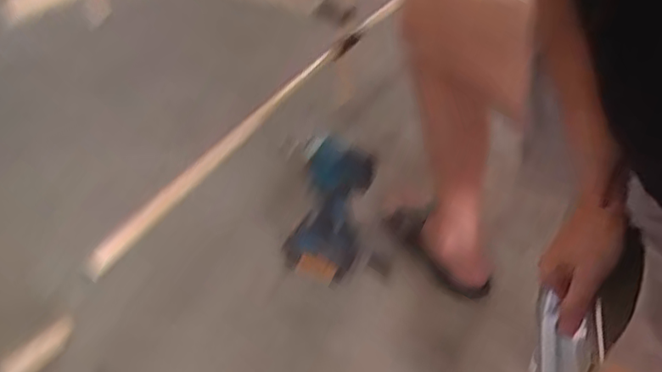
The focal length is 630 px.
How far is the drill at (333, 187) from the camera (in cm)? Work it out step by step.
Endpoints: (335, 136), (317, 279)
True span ≈ 22.9 cm
Apparent span = √((335 - 317)² + (279 - 136)²) = 144 px
Distance = focal length × true span / apparent span = 630 × 22.9 / 144 = 100.2 cm
